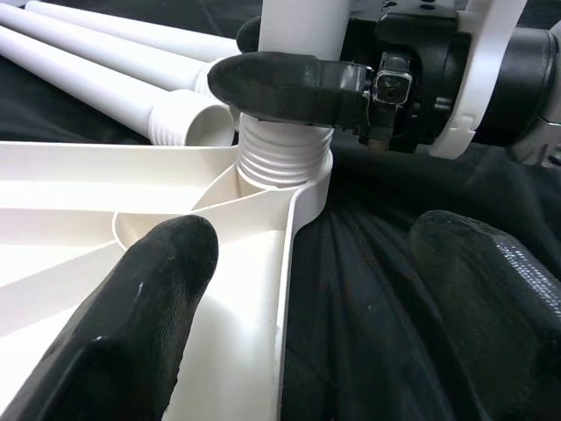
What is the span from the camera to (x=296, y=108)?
0.438 feet

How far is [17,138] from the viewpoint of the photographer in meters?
0.234

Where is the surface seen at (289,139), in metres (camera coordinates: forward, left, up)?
(0.163, -0.003, 0.031)

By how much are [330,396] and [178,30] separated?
328mm

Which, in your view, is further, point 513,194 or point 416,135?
point 513,194

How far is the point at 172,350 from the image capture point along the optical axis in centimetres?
6.8

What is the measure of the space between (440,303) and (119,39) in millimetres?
337

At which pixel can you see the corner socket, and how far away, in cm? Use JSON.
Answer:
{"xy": [303, 189], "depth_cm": 18.0}

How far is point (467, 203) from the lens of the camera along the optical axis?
20.0cm

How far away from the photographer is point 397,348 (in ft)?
0.472

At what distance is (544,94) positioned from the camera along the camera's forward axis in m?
0.124

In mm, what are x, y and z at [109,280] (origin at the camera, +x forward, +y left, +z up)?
(65, 32, -13)

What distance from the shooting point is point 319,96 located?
0.128 meters

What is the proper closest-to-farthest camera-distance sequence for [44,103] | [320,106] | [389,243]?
1. [320,106]
2. [389,243]
3. [44,103]

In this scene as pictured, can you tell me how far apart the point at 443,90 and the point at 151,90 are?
188 mm

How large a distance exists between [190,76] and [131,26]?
0.436 feet

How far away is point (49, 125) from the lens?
0.252 m
